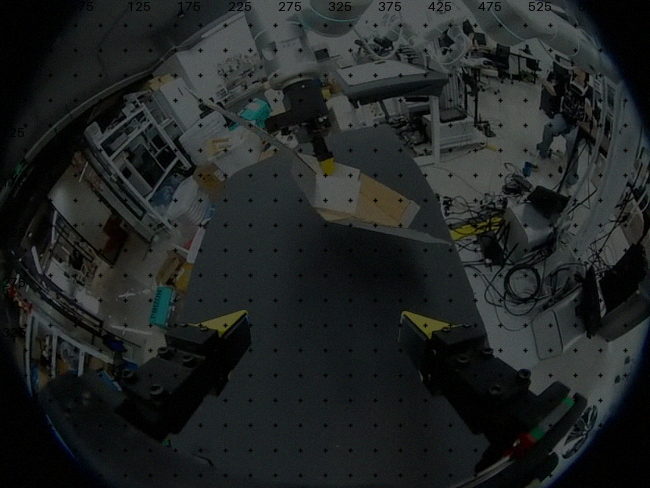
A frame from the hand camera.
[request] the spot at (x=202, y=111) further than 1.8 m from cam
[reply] Yes
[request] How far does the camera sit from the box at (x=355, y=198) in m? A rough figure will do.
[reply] 0.2
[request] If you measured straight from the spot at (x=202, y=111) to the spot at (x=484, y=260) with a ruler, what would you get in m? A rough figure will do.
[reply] 4.4
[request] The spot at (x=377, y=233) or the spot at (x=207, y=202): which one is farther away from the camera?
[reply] spot at (x=207, y=202)
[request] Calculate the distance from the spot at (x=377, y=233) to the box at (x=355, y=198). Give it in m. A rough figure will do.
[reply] 0.2
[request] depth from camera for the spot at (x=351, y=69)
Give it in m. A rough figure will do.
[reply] 1.6
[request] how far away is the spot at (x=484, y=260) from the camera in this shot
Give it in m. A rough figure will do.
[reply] 0.9
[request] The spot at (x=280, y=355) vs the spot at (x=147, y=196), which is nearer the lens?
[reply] spot at (x=280, y=355)
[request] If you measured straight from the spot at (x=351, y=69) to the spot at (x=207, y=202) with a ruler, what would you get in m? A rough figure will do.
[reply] 1.9
